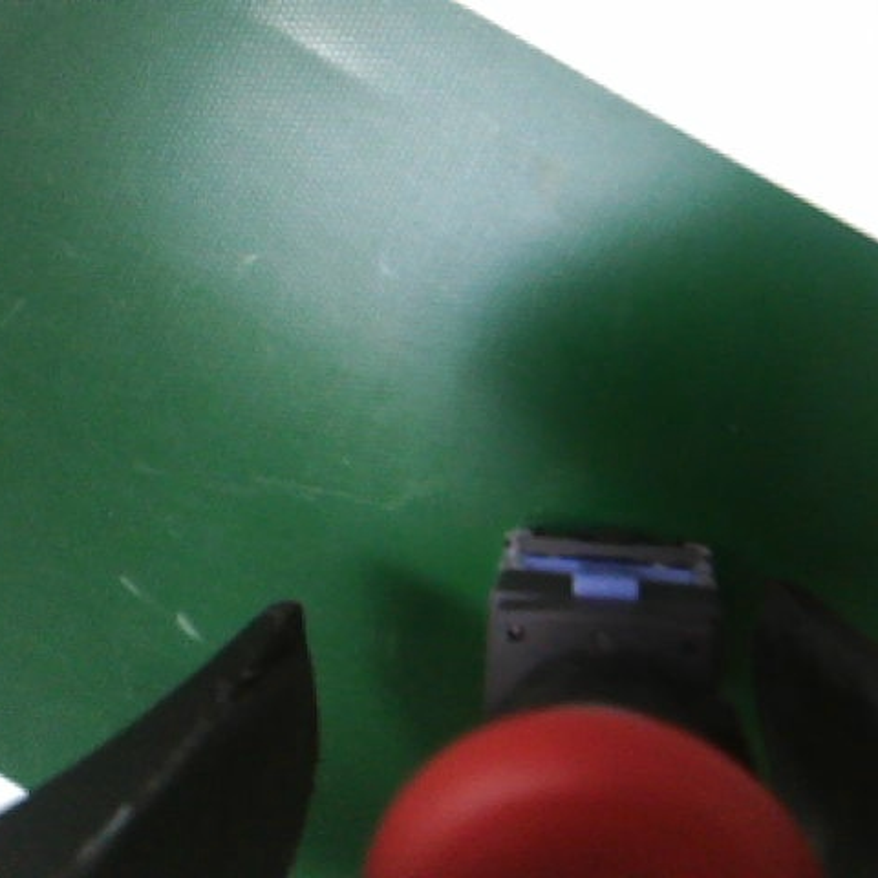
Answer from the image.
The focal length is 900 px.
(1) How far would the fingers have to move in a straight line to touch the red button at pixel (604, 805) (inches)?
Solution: 1.6 in
